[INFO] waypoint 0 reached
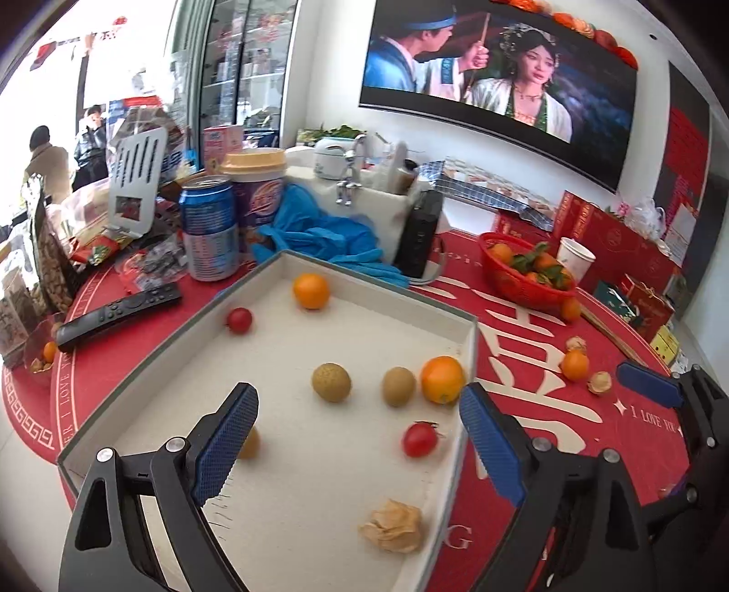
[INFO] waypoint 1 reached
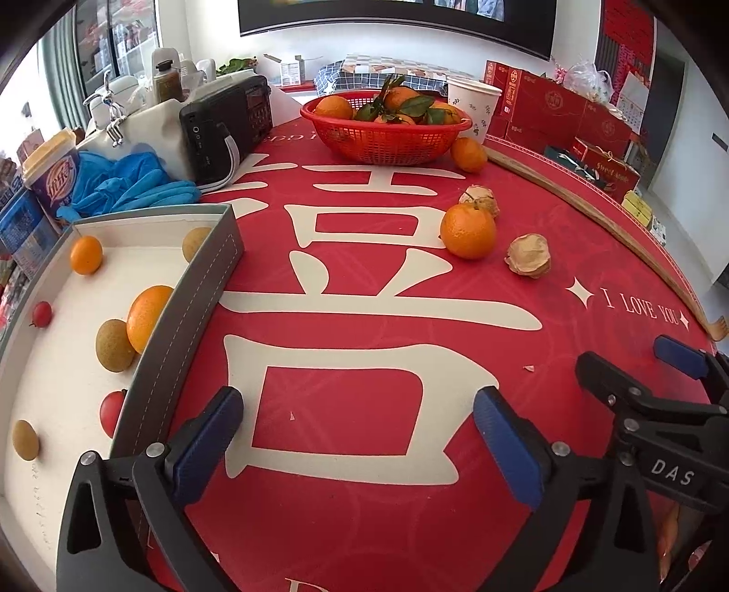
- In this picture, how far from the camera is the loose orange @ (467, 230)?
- Along the camera's viewing axis, the loose orange @ (467, 230) is 0.145 meters out.
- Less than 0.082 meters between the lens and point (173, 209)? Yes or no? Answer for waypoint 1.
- No.
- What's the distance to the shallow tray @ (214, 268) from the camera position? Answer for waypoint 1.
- The z-distance from the camera to the shallow tray @ (214, 268) is 0.133 meters.
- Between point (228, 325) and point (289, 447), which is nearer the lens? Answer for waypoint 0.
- Of point (289, 447) and point (228, 325), the one in front from the camera's view is point (289, 447).
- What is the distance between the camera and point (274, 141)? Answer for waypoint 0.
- From the lens, point (274, 141) is about 1.607 meters away.
